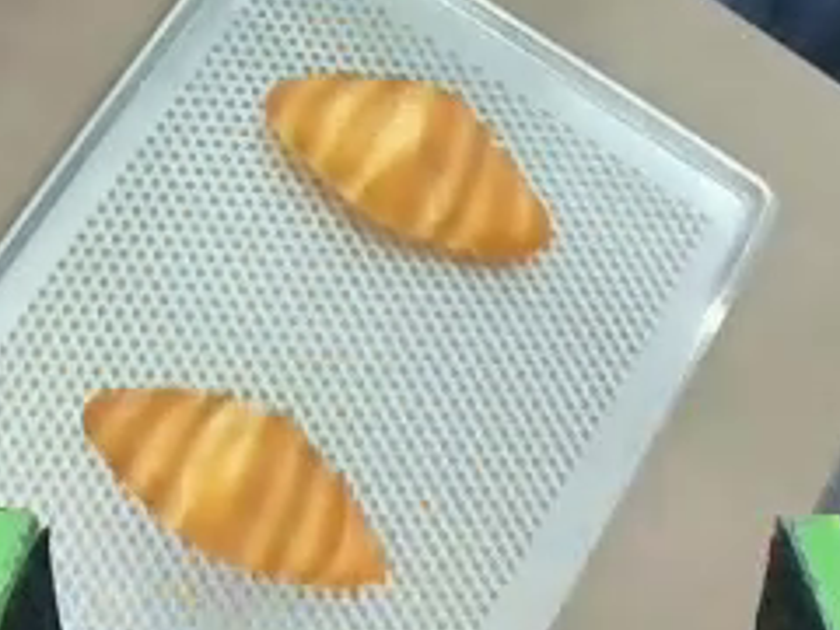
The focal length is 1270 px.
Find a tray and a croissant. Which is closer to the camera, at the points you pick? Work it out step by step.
Tray: pixel (484, 400), depth ≈ 59.2 cm
Croissant: pixel (222, 467), depth ≈ 51.6 cm
Compare the depths: 51.6 < 59.2
Closer: croissant
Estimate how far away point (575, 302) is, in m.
0.61
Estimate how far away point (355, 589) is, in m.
0.56
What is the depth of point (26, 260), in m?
0.57
